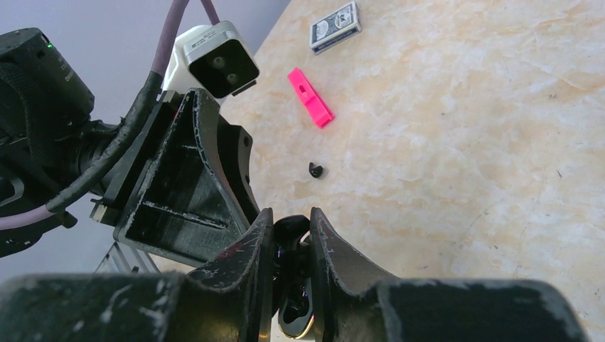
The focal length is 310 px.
The point at (201, 178) has a depth from the camera of 7 inches.
The point at (275, 62) lies at a distance from the point at (38, 314) of about 25 inches.
In this photo, of the point at (446, 234) and the point at (70, 29), the more distant one is the point at (70, 29).
From where the picture was taken, the point at (170, 226) is about 7 inches away.
From the lens, the point at (446, 234) is about 12 inches away.
The distance from the point at (446, 234) to the point at (201, 178) is 9 inches.
Looking through the camera, the point at (275, 62) is about 24 inches away.
